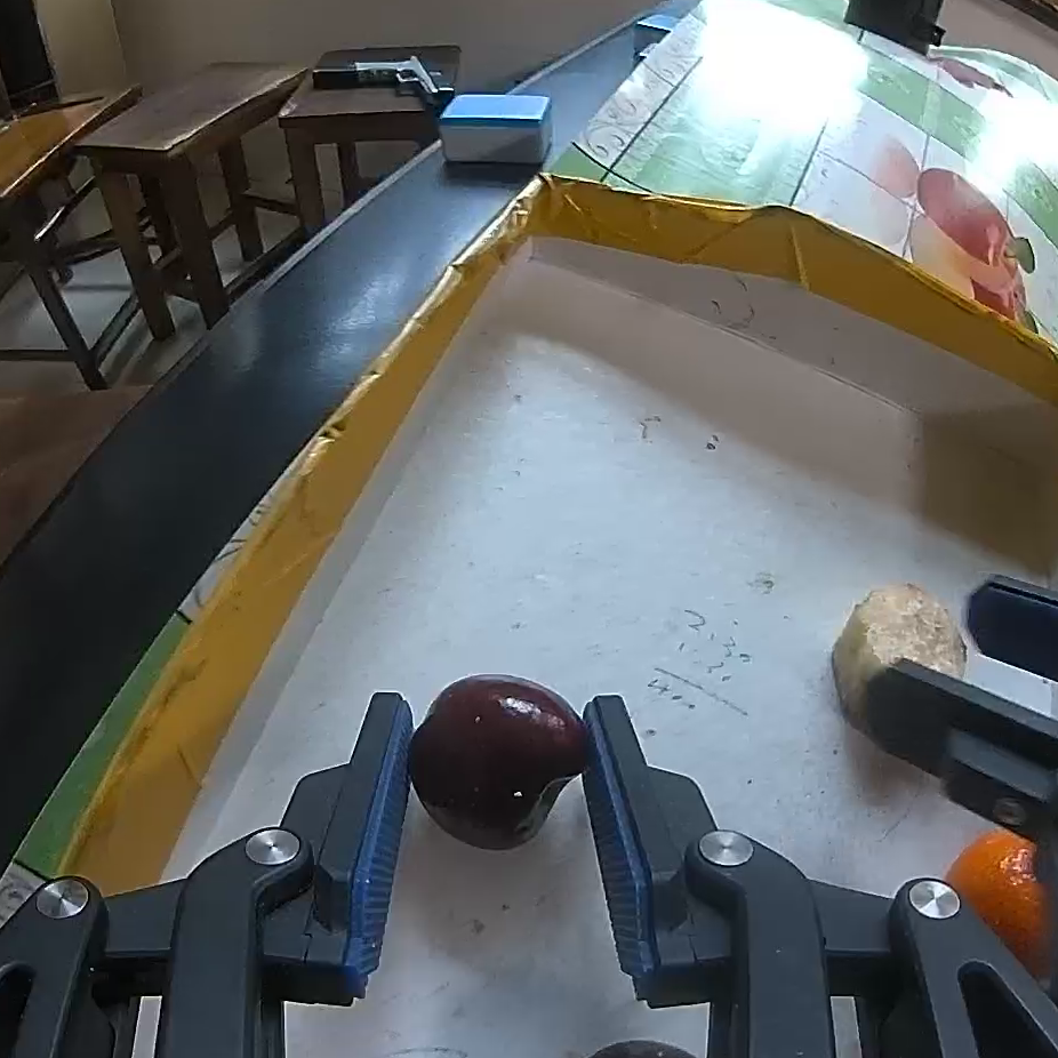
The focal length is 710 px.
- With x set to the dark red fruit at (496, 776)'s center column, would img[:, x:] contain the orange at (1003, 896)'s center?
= yes
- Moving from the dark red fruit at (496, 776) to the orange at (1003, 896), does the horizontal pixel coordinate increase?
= yes
